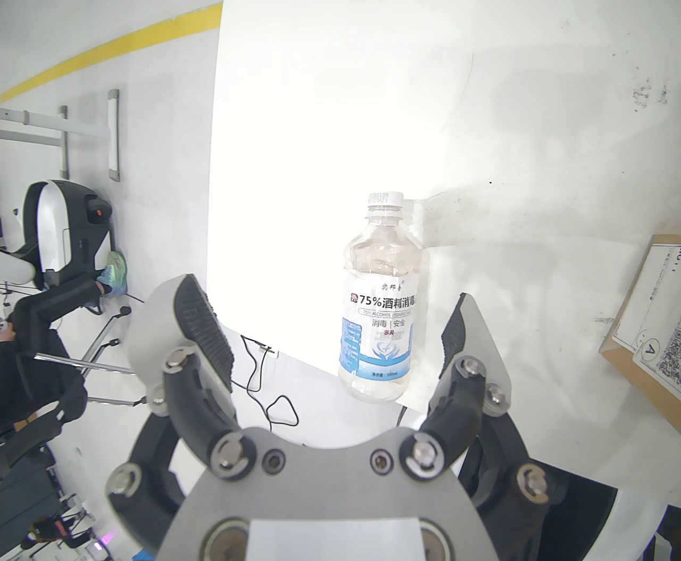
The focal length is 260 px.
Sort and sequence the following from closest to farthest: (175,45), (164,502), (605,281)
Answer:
1. (164,502)
2. (605,281)
3. (175,45)

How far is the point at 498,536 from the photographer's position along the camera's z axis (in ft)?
0.183

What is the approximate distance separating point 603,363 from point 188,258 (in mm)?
1431

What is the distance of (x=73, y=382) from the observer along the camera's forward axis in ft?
3.772

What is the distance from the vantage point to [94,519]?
309.4 centimetres

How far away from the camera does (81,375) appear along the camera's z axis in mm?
1171

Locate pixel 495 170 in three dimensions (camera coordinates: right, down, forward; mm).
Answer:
(132, -92, 200)

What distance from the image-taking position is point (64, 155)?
1.570m

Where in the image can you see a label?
(650, 318)

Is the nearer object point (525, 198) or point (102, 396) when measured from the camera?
point (525, 198)

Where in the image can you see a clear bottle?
(381, 298)

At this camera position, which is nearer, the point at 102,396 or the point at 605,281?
the point at 605,281

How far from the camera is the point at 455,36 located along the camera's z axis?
0.191 meters

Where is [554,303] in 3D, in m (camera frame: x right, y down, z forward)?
(0.181, 0.016, 0.199)

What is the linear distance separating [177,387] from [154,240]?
1590 millimetres

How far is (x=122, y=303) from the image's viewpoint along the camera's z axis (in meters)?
1.597

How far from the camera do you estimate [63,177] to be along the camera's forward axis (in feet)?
5.248

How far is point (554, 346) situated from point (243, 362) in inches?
49.59

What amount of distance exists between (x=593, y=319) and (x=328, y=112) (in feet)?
0.969
